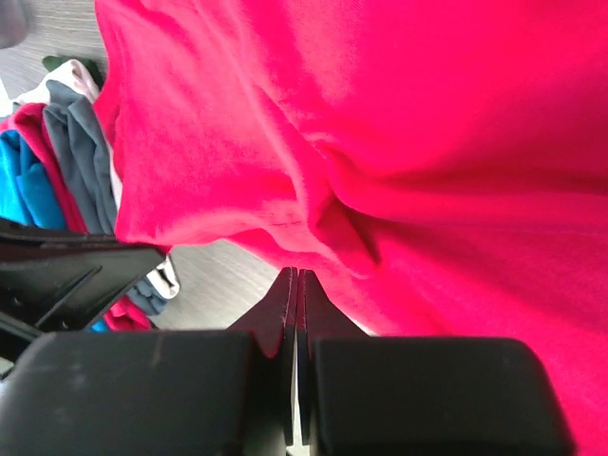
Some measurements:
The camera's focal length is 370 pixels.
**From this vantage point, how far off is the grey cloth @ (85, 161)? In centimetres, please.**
30.1 centimetres from the camera.

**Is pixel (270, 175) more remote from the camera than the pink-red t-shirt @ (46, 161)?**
no

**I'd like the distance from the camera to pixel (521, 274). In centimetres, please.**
13.0 centimetres or so.

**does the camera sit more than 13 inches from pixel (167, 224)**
no

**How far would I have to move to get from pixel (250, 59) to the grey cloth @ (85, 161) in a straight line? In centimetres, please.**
Estimated: 22.0 centimetres.

